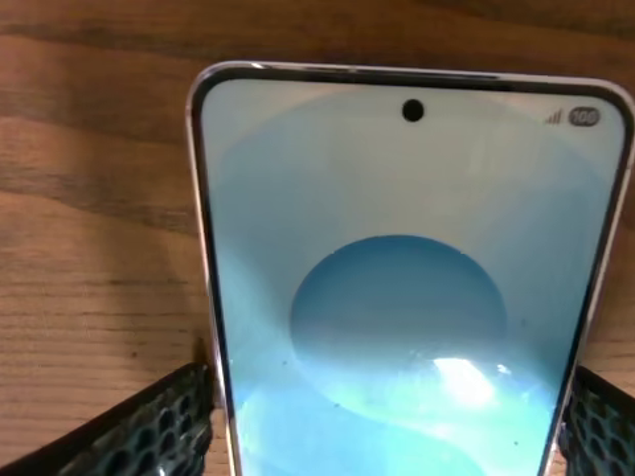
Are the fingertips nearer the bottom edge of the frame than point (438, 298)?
Yes.
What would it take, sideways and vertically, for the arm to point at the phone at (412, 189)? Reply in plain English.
0.006 m right and 0.049 m up in the gripper's own frame.
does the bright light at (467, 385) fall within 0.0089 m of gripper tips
no
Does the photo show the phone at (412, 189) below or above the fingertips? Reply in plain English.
The phone at (412, 189) appears above the fingertips in the photo.
